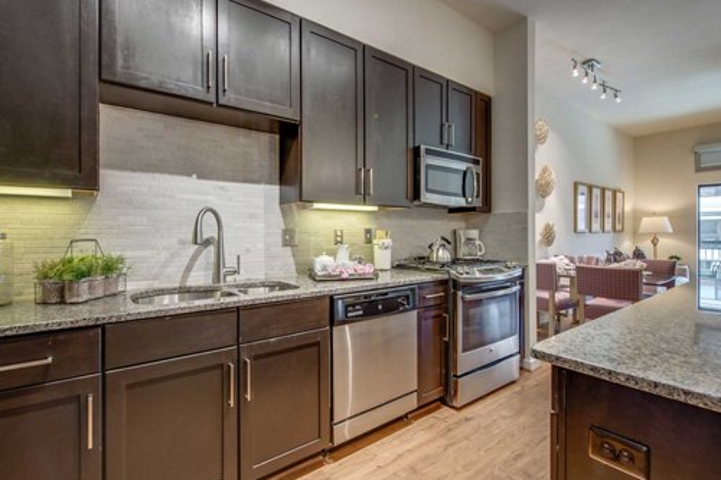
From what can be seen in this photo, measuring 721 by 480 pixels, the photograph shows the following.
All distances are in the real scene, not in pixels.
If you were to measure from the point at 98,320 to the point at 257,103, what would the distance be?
1303 millimetres

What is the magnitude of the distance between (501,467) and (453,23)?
3449 mm

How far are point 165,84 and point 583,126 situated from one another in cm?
601

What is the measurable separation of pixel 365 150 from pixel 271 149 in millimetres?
609

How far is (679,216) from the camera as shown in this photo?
21.3ft

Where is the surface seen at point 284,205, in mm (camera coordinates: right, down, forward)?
(-492, -223, 2503)

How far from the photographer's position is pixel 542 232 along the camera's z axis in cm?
484

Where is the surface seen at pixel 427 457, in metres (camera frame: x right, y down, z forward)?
(0.37, 1.20, 2.01)

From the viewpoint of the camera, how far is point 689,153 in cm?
644

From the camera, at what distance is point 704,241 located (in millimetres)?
6375

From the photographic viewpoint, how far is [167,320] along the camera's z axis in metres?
1.51

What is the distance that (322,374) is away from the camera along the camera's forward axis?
195 centimetres

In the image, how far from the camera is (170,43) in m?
1.84

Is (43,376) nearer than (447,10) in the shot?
Yes

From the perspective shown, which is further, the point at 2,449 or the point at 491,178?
the point at 491,178

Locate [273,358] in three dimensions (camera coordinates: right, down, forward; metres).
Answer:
(-0.41, 0.56, 1.78)

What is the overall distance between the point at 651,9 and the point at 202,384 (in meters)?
4.38

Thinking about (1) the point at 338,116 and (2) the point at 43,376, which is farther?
(1) the point at 338,116

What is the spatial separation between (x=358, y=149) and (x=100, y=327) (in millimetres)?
1722

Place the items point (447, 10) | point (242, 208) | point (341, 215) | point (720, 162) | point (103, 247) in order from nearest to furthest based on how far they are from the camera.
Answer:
point (103, 247)
point (242, 208)
point (341, 215)
point (447, 10)
point (720, 162)

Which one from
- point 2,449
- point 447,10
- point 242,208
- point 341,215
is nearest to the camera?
point 2,449

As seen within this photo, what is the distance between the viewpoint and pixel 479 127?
3.39 m

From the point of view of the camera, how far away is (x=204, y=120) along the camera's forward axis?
7.27 ft
